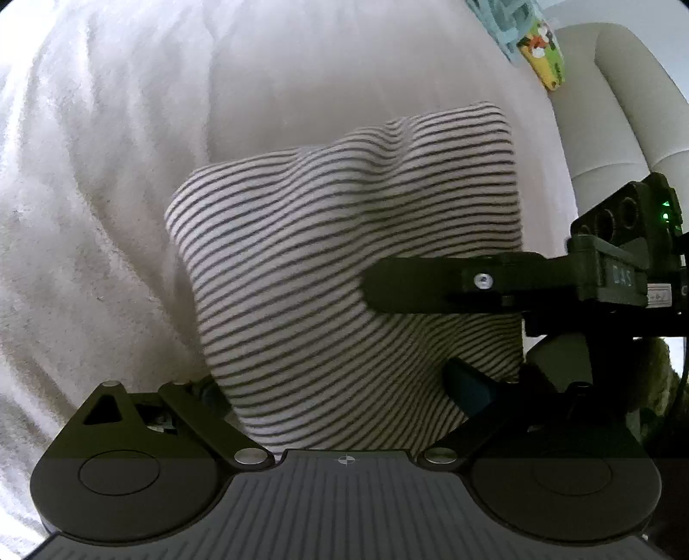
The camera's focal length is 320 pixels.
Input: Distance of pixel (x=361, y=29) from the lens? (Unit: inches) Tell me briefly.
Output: Looks like 8.5 in.
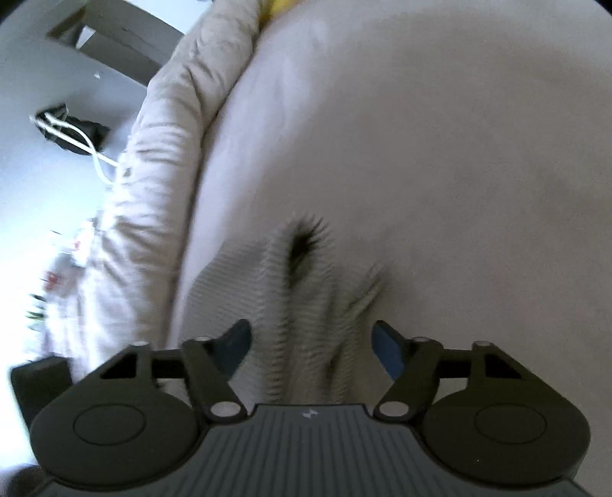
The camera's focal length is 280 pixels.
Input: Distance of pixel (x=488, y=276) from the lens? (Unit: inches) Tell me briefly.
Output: Looks like 5.5 in.
